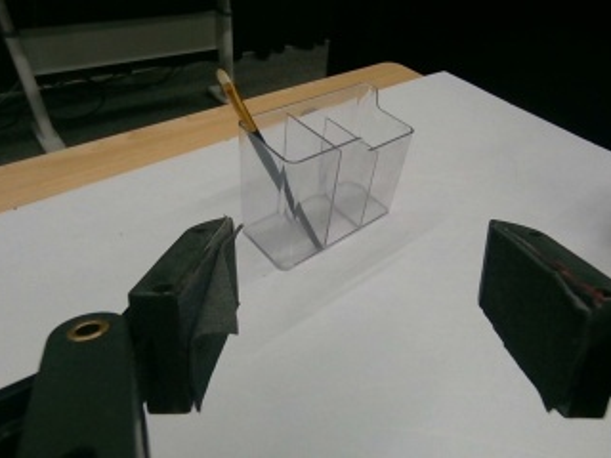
The width across the organizer works out to 5.6 inches.
